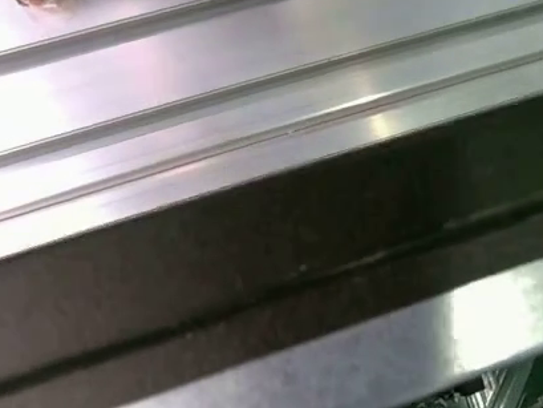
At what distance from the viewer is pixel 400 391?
1.43 inches

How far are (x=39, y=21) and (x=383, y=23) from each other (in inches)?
5.52

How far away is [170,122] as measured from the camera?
8.49 inches

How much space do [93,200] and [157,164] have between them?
28 millimetres

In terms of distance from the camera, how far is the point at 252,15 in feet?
0.745

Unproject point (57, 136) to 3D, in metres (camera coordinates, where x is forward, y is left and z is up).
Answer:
(0.212, 0.083, 0.026)

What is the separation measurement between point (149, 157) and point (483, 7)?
0.515 feet

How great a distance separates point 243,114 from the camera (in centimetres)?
21.7

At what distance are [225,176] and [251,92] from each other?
0.037m

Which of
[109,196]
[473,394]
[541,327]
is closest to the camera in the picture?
[541,327]

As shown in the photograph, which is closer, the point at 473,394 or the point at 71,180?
the point at 473,394

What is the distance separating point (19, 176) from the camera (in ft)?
0.689

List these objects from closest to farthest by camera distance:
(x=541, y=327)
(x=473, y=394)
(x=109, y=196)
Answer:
(x=541, y=327) → (x=473, y=394) → (x=109, y=196)

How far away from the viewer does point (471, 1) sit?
23.1 cm

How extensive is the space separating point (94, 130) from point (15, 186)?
37 millimetres

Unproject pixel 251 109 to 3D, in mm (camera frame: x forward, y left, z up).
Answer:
(218, 8, 38)

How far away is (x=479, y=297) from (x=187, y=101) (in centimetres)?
19.2

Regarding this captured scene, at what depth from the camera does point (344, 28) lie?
0.744 feet

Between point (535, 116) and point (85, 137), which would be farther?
point (85, 137)

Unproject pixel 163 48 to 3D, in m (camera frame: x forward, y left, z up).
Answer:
(0.222, 0.043, 0.063)

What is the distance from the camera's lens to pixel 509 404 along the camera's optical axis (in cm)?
17.9

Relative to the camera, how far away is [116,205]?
0.208 metres

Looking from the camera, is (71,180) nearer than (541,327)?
No
